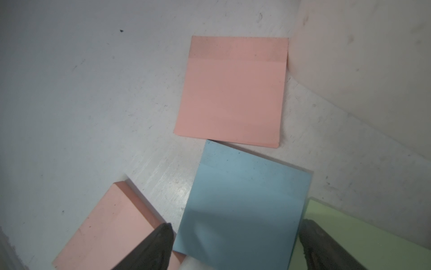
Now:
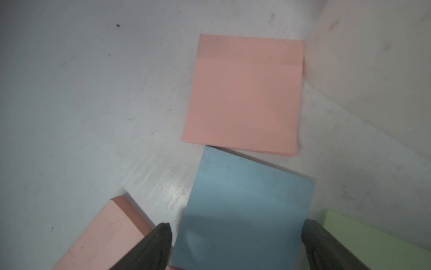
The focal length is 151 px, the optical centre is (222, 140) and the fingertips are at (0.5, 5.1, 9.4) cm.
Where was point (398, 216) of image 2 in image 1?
[381, 206]
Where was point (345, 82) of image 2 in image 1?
[324, 76]
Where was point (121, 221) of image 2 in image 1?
[123, 203]
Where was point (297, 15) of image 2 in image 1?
[283, 14]
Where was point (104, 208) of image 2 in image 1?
[108, 191]
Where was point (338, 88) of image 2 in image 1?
[319, 81]
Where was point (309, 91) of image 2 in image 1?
[295, 86]
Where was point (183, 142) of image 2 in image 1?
[176, 135]
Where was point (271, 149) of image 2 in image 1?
[255, 140]
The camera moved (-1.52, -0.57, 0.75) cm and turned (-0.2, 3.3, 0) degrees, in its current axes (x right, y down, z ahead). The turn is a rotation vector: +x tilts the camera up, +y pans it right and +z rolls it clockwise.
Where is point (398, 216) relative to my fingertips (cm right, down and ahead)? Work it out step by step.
In image 1: (381, 206)
Lens distortion: small
With the camera's turn undone = (381, 206) rotated by (0.2, -3.3, 0) degrees = (363, 202)
Parallax in x = 363 - 398 = -35 px
Pixels from centre = 363 - 222 = 141 px
Depth = (focal length · move right - pixels from centre · move ahead) / parallax = (151 · (-1.52) - 141 · 0.75) / (-35) = (-229.52 - 105.75) / (-35) = -335.27 / (-35) = 9.6 cm
Right of the camera ≈ 11.2 cm
Down from the camera ≈ 4.5 cm
Offset = (right, down, depth) - fingertips = (11.2, 4.5, 9.6) - (0.5, 5.1, 9.4) = (10.7, -0.6, 0.2) cm
Between the fingers? no
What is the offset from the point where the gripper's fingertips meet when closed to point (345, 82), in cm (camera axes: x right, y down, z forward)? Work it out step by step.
In image 1: (324, 76)
Lens distortion: small
With the camera's turn undone = (324, 76) rotated by (0.2, -3.3, 0) degrees = (312, 78)
Parallax in x = 312 - 345 = -33 px
Pixels from centre = 312 - 222 = 90 px
Depth = (focal length · move right - pixels from centre · move ahead) / parallax = (151 · (-1.52) - 90 · 0.75) / (-33) = (-229.52 - 67.5) / (-33) = -297.02 / (-33) = 9.0 cm
Right of the camera ≈ 7.3 cm
Down from the camera ≈ -3.2 cm
Offset = (right, down, depth) - fingertips = (7.3, -3.2, 9.0) - (0.5, 5.1, 9.4) = (6.8, -8.3, -0.4) cm
Between the fingers? no
